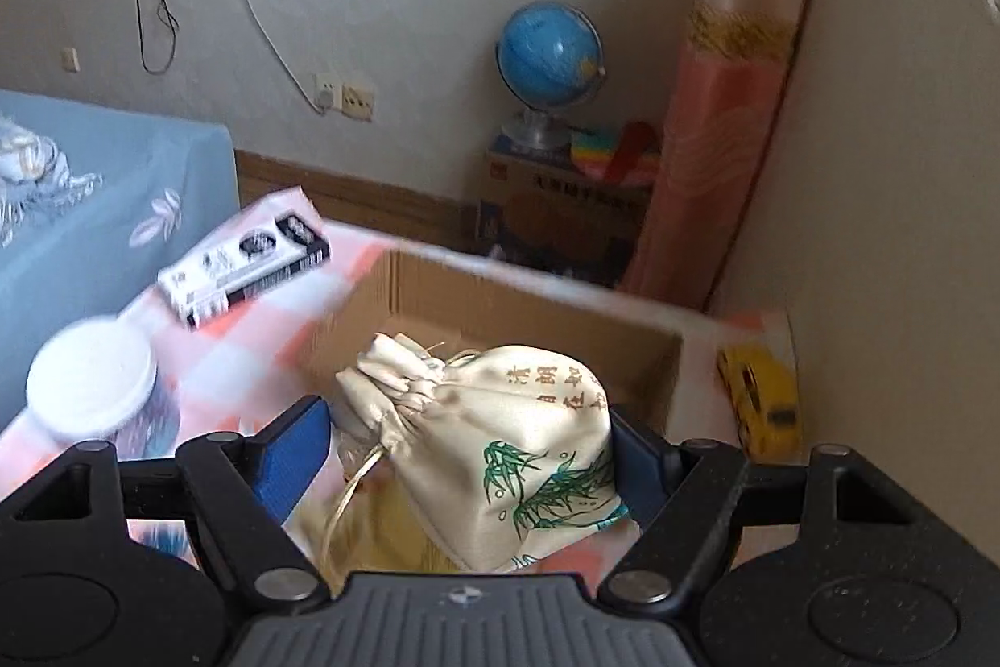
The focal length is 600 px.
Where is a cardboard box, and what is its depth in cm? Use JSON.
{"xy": [452, 310], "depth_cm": 46.7}
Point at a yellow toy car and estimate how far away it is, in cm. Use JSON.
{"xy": [760, 383], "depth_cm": 41.6}
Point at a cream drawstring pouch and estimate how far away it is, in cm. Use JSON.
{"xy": [496, 441], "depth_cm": 12.0}
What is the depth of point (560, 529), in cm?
12.4
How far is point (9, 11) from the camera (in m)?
1.610
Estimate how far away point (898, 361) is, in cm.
30.1
